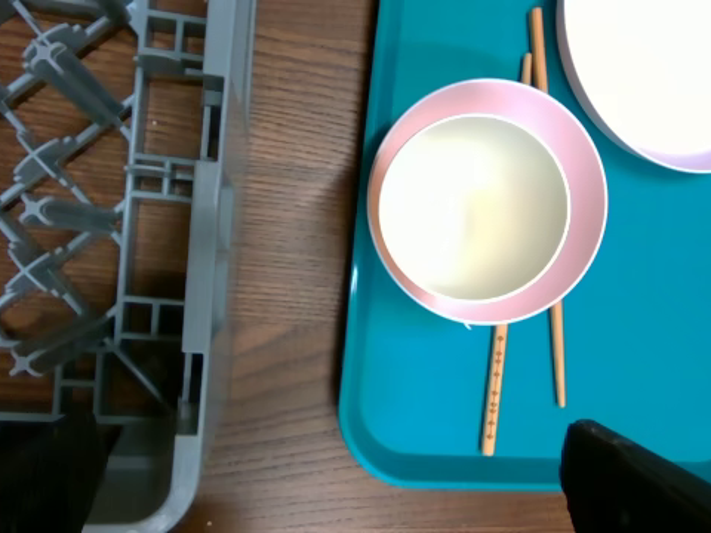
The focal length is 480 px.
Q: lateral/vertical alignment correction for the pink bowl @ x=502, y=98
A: The alignment correction needed for the pink bowl @ x=502, y=98 in the gripper's frame is 3.2 inches right and 1.7 inches up.
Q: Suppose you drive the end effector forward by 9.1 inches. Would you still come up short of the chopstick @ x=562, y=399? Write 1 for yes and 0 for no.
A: 0
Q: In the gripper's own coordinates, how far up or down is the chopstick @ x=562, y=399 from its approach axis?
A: The up/down move of the end effector in its own frame that lines it up with the chopstick @ x=562, y=399 is 5.2 inches down.
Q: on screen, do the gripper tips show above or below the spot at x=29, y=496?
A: The gripper tips appear above the spot at x=29, y=496 in the picture.
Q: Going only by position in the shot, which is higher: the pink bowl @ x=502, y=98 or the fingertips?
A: In the shot, the pink bowl @ x=502, y=98 appears higher than the fingertips.
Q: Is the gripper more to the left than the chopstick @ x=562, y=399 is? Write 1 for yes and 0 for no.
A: 1
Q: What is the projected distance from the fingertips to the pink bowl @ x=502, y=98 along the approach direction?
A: The pink bowl @ x=502, y=98 lies ahead of the gripper tips, along the gripper axis, by 6.9 inches.
